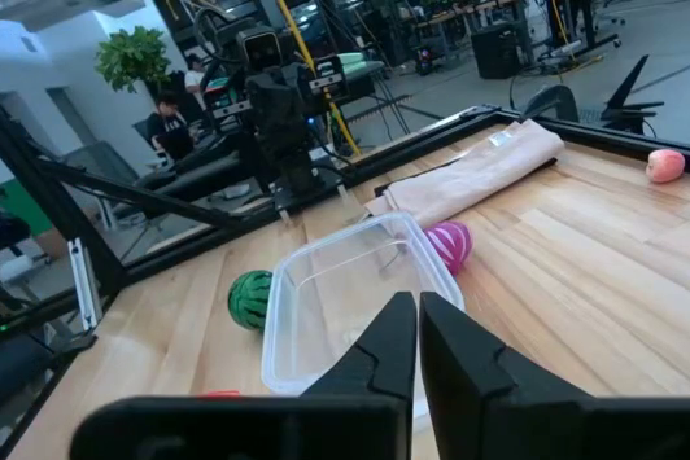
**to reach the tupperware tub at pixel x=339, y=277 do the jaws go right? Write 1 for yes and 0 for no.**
0

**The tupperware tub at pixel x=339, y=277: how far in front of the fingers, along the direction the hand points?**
about 9.5 inches

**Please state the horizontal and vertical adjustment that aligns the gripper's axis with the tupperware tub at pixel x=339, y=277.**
1.9 inches left, 4.3 inches down

